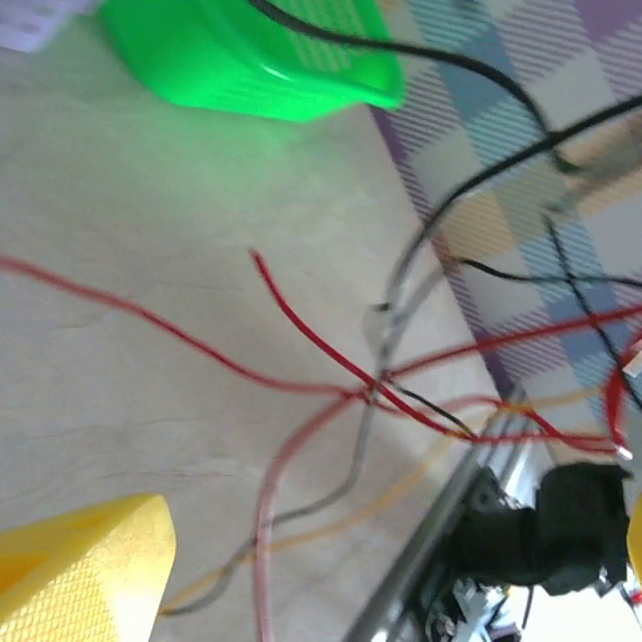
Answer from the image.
In gripper coordinates, the offset from the fingertips to the white basket at (22, 26) is 19 centimeters to the left, 9 centimeters up and 23 centimeters forward.
The approach-axis offset between the TCP and the bright green basket at (211, 54) is 27 centimeters.
To point right at the bright green basket at (211, 54), I need to shift 11 centimeters to the left and 8 centimeters up.
